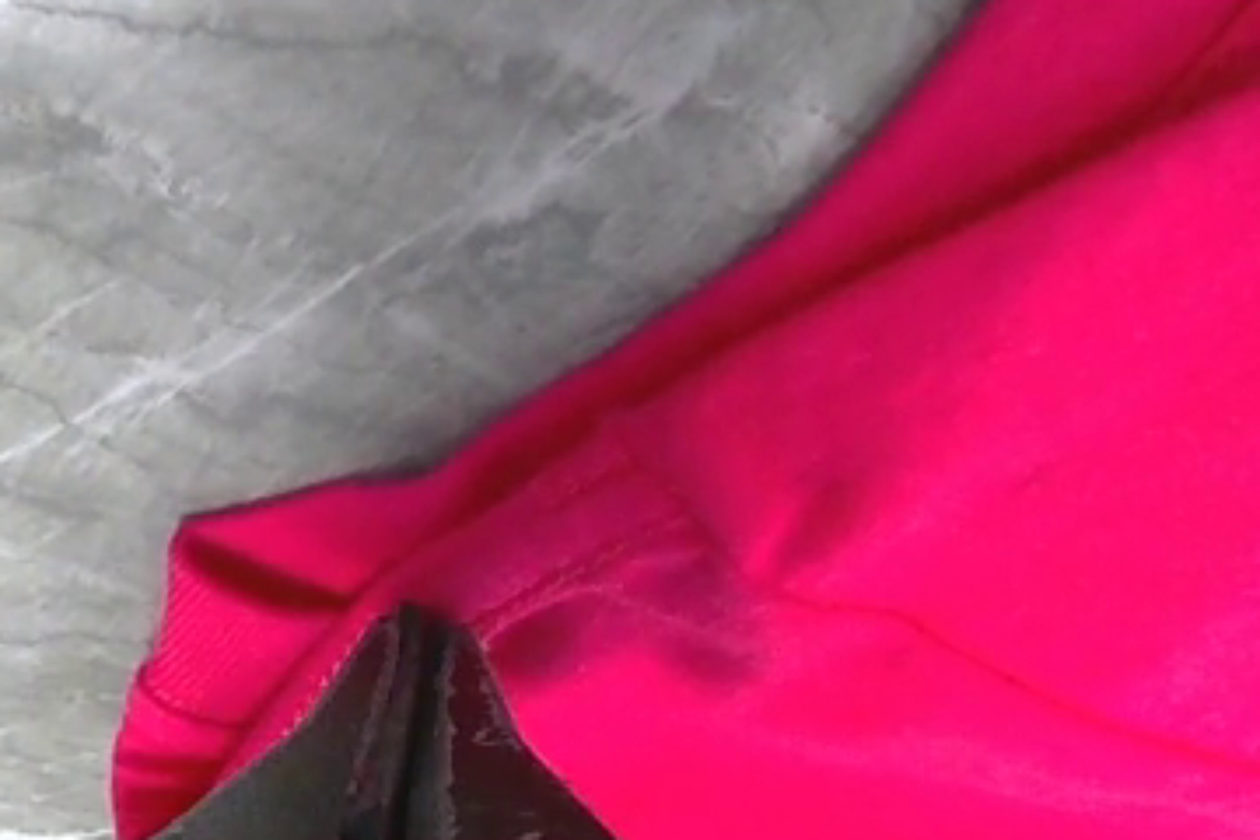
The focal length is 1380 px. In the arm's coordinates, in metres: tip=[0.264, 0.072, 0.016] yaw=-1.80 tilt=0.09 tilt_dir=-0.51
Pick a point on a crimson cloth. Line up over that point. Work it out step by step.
Crimson cloth: at (1093, 533)
Spot straight below the gripper: (431, 600)
Offset right in the picture ≈ 0.068 m
Offset up in the picture ≈ 0.015 m
Picture right, in the arm's axes = (cos(yaw), sin(yaw)) = (cos(-1.80), sin(-1.80)) = (-0.227, -0.974)
Picture up, in the arm's axes = (-sin(yaw), cos(yaw)) = (0.974, -0.227)
Move = offset right × picture right + offset up × picture up = 0.068 × (-0.227, -0.974) + 0.015 × (0.974, -0.227) = (-0.001, -0.070) m
Target = tip + move = (0.264, 0.072) + (-0.001, -0.070) = (0.263, 0.002) m
Distance to move = √((-0.001)² + (-0.070)²) = 0.070 m
Already lined up (within 0.02 m)? 0.070 ≥ 0.02, so no
